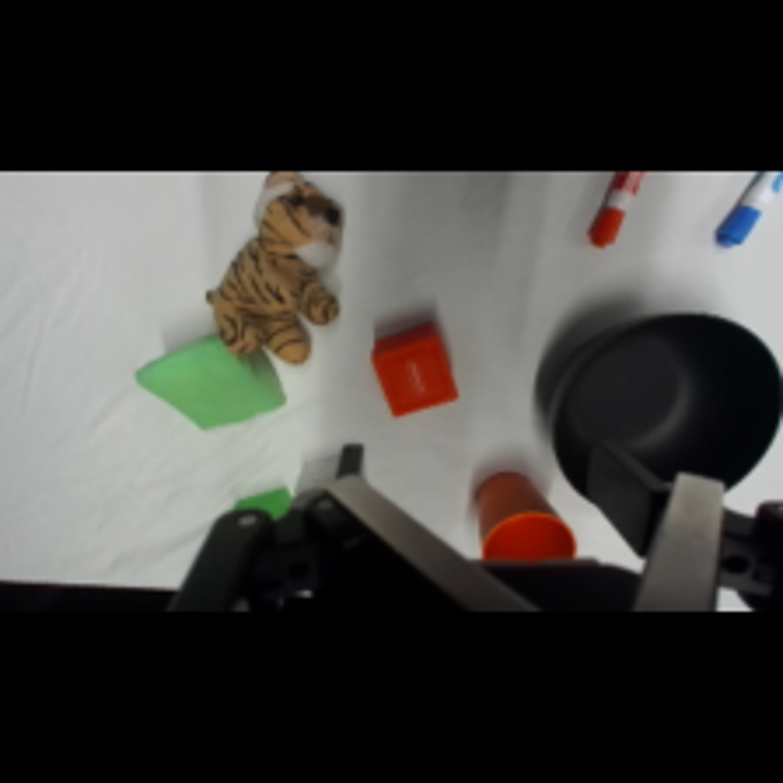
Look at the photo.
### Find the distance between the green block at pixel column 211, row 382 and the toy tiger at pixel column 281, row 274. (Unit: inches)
4.4 inches

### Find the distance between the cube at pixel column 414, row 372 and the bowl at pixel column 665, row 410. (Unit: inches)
9.6 inches

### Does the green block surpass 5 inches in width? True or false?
False

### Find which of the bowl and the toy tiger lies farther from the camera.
The bowl

